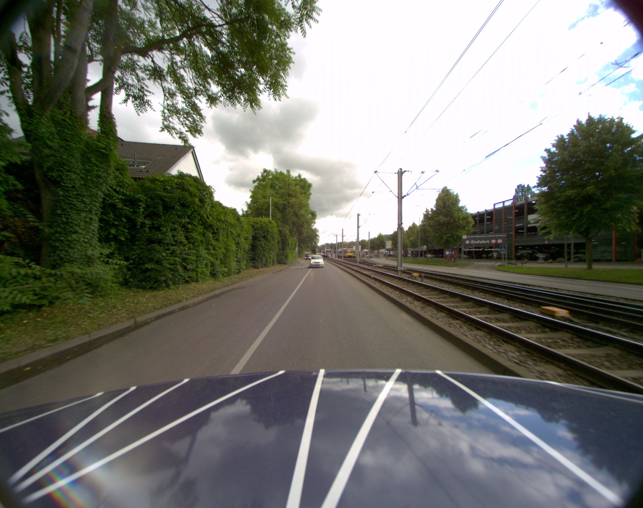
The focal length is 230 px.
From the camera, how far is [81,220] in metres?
5.57

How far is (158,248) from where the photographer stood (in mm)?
8424

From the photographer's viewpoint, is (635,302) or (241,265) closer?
(635,302)

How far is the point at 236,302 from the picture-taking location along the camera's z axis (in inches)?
323

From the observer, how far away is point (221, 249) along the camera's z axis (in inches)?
445

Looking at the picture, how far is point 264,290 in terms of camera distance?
11123 millimetres

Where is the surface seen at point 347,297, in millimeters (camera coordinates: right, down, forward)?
(968, 1578, 8828)

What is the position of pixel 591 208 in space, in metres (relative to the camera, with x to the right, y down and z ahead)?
(19.55, -3.45, 16.45)

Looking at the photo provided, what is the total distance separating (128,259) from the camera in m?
7.82

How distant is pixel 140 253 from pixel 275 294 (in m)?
5.12

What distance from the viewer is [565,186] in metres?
17.4

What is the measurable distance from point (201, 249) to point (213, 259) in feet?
4.28

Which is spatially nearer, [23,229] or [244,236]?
[23,229]

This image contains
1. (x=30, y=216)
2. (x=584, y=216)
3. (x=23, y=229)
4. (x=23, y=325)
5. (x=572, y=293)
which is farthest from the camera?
(x=584, y=216)

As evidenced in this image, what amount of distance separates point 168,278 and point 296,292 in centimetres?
487

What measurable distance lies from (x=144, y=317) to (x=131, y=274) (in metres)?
3.35

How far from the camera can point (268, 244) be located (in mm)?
21254

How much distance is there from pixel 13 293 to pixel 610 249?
54807 millimetres

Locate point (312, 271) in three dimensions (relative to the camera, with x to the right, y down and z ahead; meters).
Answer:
(-0.96, 1.46, 21.39)

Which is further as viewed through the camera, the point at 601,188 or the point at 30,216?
the point at 601,188

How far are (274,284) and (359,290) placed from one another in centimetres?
526

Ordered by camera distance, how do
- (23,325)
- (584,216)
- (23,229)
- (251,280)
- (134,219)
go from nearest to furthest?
(23,325) < (23,229) < (134,219) < (251,280) < (584,216)

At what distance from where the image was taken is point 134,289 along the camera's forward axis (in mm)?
7988
